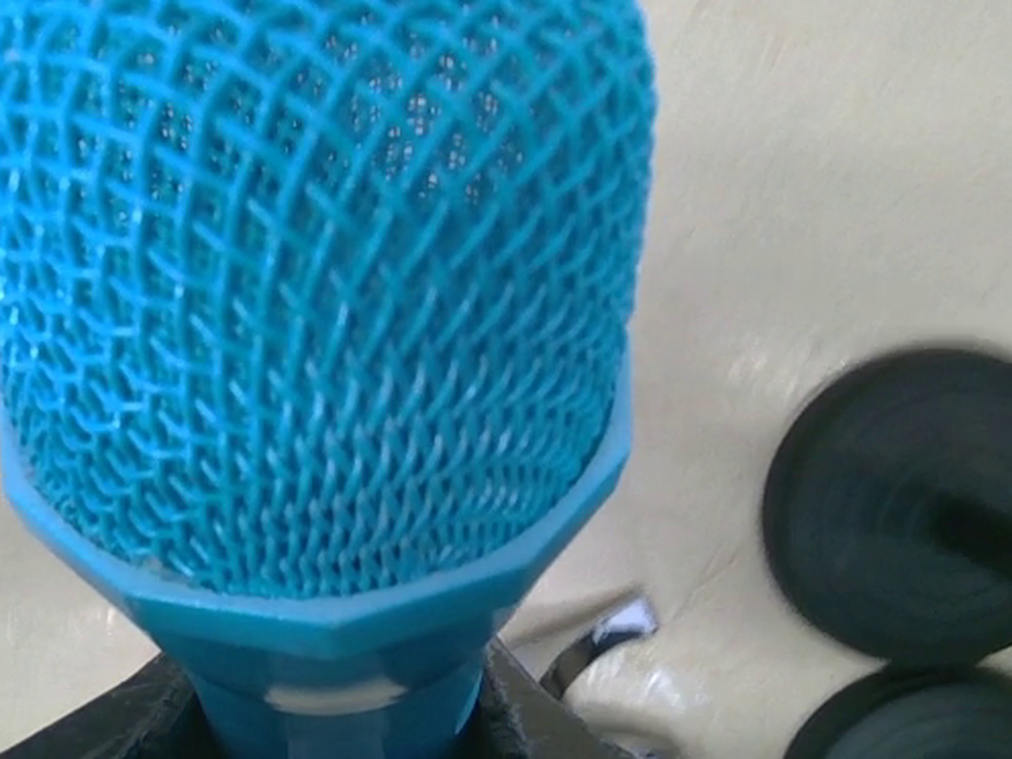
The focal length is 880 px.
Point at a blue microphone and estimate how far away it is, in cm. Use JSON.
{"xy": [311, 180], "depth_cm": 5.7}
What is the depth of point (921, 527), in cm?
28.0
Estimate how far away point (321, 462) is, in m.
0.066
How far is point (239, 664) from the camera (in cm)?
7.7
